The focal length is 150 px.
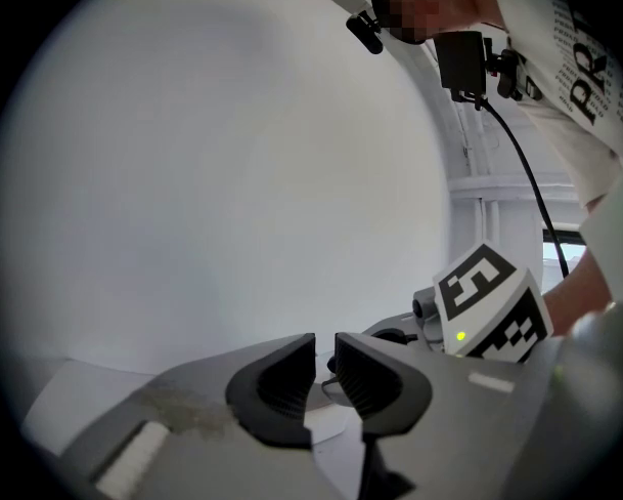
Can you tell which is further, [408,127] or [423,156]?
[423,156]

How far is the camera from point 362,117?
426 millimetres

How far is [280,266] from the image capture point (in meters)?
0.29

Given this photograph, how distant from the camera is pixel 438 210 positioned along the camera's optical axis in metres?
0.97

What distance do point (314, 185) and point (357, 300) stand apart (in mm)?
336

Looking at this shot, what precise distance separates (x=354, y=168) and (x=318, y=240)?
244 millimetres

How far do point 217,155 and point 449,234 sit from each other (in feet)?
6.50

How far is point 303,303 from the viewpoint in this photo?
1.061 ft

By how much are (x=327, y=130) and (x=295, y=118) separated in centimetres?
9.7

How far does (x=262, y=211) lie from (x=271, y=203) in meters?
0.02

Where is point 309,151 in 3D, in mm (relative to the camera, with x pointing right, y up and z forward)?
(-6, 224, 316)

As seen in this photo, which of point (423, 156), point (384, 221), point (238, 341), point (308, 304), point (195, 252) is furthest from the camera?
point (423, 156)

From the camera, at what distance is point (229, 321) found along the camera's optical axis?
0.777 feet

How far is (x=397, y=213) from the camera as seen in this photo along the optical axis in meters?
0.55

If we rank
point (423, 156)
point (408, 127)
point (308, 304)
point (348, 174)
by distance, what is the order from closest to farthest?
point (308, 304) → point (348, 174) → point (408, 127) → point (423, 156)

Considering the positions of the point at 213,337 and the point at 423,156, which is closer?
the point at 213,337

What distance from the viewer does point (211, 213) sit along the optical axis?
0.22m

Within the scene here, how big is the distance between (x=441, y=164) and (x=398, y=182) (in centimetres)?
123.2

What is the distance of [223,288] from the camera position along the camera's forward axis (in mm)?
232

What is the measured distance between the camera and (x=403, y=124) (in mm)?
635

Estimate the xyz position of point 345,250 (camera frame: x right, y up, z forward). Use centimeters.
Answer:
(8.7, -0.1, 38.9)

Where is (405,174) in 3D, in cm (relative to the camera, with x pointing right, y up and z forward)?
(43.3, 35.2, 60.4)

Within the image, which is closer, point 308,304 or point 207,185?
point 207,185
